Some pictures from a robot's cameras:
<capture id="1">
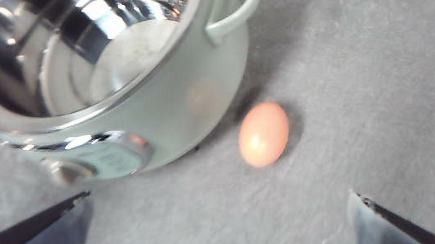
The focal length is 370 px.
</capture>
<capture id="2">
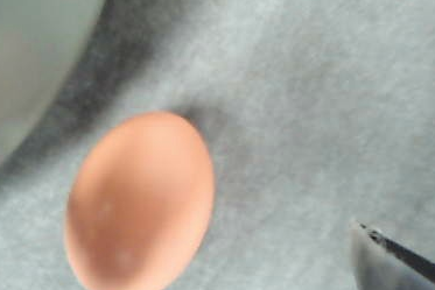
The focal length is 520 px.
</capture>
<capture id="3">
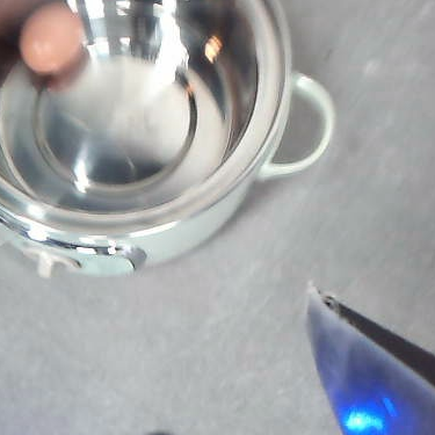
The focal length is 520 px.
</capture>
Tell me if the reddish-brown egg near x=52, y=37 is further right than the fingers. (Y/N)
N
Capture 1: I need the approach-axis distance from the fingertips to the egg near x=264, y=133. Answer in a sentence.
The egg near x=264, y=133 lies ahead of the gripper tips, along the gripper axis, by 7.0 inches.
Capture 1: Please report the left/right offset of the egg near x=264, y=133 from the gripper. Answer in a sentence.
The lateral offset of the egg near x=264, y=133 from the gripper fingertips is 1.2 inches to the right.
